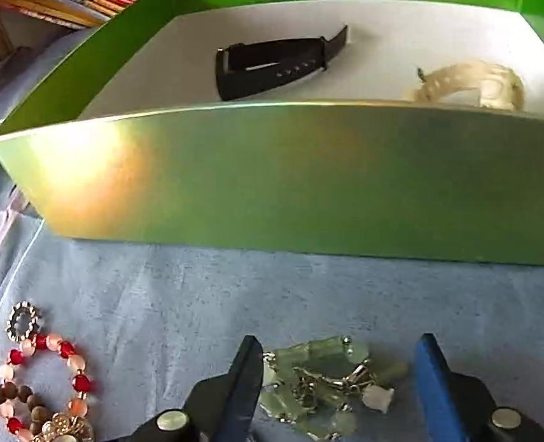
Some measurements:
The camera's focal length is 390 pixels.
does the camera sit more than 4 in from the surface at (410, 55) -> yes
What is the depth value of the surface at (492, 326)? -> 4.9 in
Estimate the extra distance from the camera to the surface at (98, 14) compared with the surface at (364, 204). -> 12.0 in
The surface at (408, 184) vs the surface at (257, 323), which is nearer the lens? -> the surface at (408, 184)
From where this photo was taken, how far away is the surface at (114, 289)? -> 6.8 in
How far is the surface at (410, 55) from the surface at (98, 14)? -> 16.2 in
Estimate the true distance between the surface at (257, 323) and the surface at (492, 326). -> 3.5 in
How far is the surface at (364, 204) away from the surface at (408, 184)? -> 0.7 in
